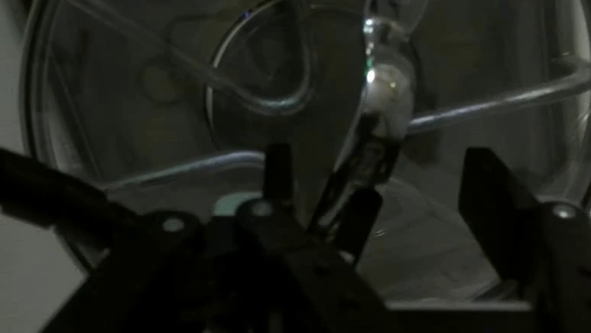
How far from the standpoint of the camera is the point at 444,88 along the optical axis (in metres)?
0.249

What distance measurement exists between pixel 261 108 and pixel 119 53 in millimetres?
73

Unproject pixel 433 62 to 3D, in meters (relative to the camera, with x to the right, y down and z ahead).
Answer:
(0.060, -0.046, 0.244)

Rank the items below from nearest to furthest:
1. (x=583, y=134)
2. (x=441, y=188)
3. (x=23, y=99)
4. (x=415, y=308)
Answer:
(x=415, y=308), (x=23, y=99), (x=583, y=134), (x=441, y=188)

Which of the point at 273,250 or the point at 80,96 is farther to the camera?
the point at 80,96

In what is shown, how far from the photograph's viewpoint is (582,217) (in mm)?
126

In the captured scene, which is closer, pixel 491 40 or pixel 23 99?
pixel 23 99

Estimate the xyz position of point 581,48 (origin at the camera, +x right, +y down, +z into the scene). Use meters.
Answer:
(0.119, -0.049, 0.235)

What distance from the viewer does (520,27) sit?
23.7cm

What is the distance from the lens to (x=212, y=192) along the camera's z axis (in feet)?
0.762

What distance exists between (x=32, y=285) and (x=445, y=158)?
0.195m

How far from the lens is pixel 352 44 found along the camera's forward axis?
0.231 meters

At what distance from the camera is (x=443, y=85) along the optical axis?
0.249m

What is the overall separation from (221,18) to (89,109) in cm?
7.0

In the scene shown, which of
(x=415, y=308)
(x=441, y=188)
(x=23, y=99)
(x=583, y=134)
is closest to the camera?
(x=415, y=308)

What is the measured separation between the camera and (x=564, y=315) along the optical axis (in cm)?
8.8

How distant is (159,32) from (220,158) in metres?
0.063

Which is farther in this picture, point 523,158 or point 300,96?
point 523,158

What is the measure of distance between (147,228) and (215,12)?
0.135 meters

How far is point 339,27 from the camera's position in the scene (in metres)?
0.229

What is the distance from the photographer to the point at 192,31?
0.752 ft

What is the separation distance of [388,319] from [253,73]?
167mm

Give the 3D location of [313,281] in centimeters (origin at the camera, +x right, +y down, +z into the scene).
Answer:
(0.3, 1.9, 9.4)
